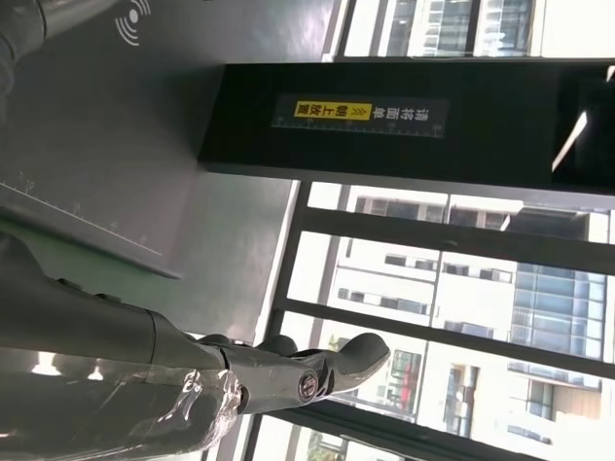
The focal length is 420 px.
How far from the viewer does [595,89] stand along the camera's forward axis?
1.430 ft

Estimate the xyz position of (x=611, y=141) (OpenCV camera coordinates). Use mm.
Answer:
(292, -86, 419)

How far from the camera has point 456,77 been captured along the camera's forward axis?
0.48m

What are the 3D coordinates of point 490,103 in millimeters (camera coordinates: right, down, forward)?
(195, -136, 459)

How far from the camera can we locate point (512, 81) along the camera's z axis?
460 millimetres

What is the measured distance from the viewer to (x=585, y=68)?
0.44 meters

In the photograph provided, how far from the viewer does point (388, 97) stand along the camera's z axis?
49.2 cm

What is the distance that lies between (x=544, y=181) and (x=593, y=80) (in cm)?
11.9

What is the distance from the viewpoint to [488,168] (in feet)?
1.45

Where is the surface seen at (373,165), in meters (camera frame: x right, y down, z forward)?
(0.073, -0.072, 0.474)

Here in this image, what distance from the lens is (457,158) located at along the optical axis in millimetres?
452

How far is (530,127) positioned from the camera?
441 millimetres

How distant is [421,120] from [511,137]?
92 millimetres

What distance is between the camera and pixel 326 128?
502mm

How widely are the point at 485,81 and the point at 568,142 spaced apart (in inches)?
4.23
